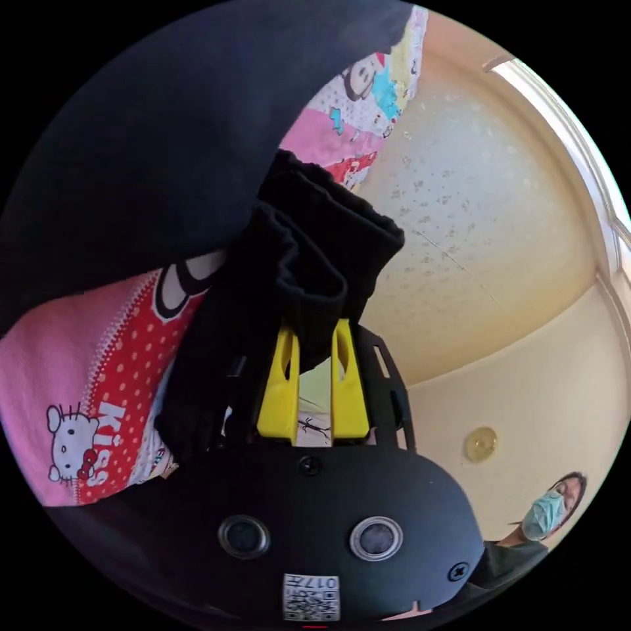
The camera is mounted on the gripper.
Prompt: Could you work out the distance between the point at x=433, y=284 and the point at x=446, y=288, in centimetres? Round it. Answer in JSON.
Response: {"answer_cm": 12}

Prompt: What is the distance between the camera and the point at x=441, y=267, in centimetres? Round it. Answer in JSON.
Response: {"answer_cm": 109}

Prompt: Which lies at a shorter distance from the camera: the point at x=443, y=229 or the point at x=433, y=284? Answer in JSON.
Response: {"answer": "point at x=443, y=229"}

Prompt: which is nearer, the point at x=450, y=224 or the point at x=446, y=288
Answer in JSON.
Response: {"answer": "point at x=450, y=224"}

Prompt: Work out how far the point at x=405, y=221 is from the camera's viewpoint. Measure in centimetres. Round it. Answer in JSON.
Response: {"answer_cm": 96}

